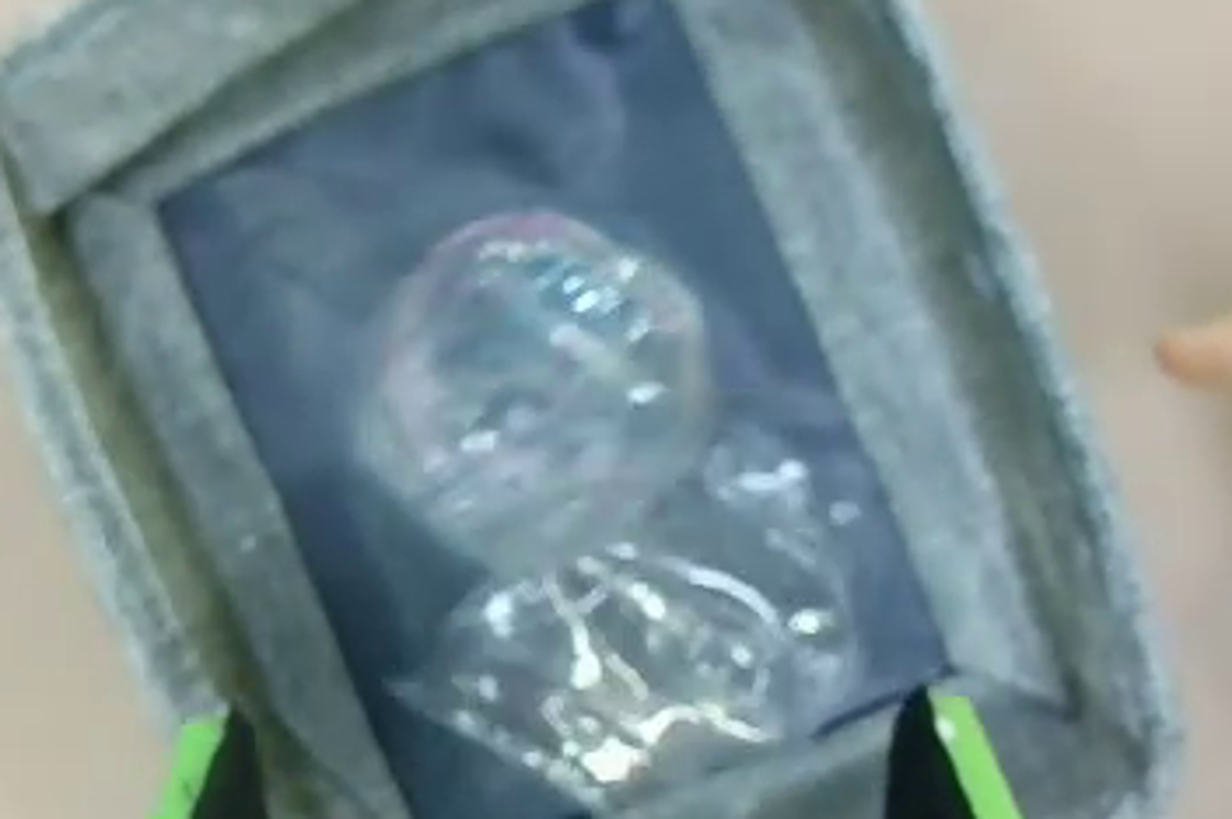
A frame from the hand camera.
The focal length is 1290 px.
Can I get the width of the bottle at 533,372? I'd say 93 mm.
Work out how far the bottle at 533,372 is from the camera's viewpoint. Depth: 344 mm.
